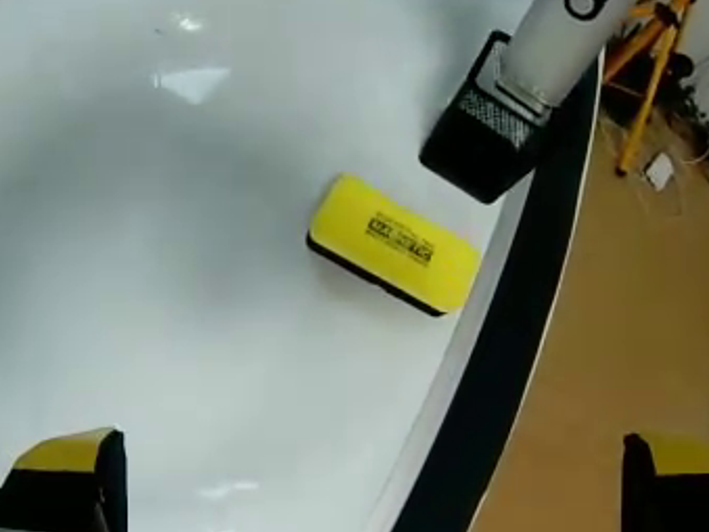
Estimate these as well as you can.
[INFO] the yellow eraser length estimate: 110 mm
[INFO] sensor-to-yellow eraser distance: 279 mm
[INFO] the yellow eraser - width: 52 mm
